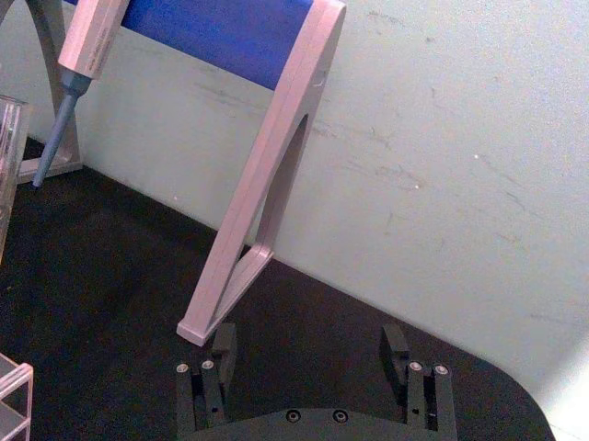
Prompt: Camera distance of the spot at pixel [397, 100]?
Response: 36.0cm

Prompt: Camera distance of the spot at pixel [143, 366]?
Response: 26.5cm

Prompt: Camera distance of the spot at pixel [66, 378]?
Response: 24.0cm

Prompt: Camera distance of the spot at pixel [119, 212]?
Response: 42.3cm

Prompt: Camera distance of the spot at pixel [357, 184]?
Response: 39.9cm

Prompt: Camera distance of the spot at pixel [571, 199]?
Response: 34.7cm

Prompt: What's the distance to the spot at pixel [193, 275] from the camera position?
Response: 37.3cm

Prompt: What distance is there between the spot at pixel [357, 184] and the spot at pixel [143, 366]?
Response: 27.0cm

